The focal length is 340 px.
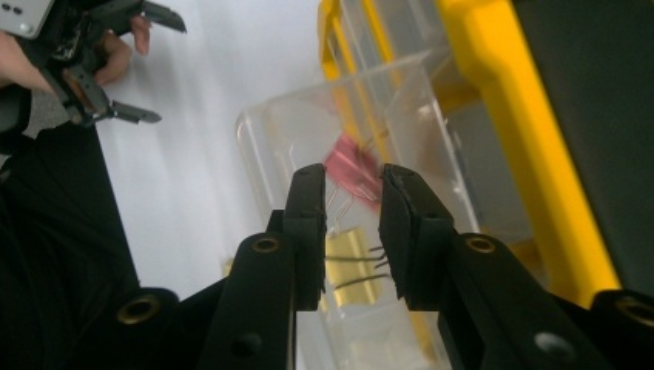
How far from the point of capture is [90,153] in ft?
1.58

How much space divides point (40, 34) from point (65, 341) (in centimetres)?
35.8

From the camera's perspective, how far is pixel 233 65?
1.404 ft

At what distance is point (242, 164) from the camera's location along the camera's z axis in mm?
421

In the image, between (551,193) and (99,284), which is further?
(99,284)

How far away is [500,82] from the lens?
116 millimetres

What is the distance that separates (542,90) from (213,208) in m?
0.37

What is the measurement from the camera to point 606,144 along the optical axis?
11.2 centimetres

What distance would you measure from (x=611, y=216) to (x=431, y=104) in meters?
0.07

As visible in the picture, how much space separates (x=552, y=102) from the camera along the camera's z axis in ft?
0.37

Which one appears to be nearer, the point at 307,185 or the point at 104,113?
the point at 307,185

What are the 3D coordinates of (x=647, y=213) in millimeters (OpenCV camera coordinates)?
(107, 10, 111)

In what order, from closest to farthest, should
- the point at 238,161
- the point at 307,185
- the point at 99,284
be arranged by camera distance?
the point at 307,185 < the point at 238,161 < the point at 99,284

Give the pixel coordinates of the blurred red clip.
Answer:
(355, 167)

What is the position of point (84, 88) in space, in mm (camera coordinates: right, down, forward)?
(-220, -88, 302)

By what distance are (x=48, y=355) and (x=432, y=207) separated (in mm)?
519

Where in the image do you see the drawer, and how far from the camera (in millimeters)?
[262, 131], 130 millimeters

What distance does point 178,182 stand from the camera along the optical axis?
41.5cm

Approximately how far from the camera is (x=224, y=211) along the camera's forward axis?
41.5 cm
